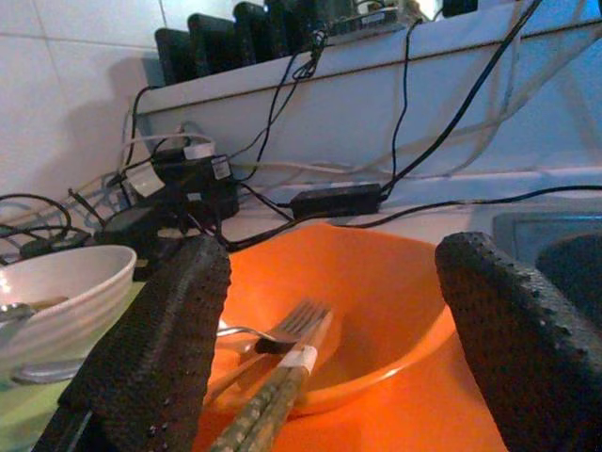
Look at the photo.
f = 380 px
Between the surface at <459, 182> and the surface at <47, 348>, the distance is 47.4 centimetres.
The surface at <404, 195> and the surface at <353, 152> sit about 9.7 centimetres from each other.
The surface at <34, 41> and the surface at <403, 98> sit about 56.5 centimetres from each other.
The surface at <459, 182> has a depth from the camera of 50.0 centimetres.
The surface at <353, 152> is at a depth of 55.2 centimetres.
The range from the camera to the surface at <47, 348> is 25.7 centimetres.
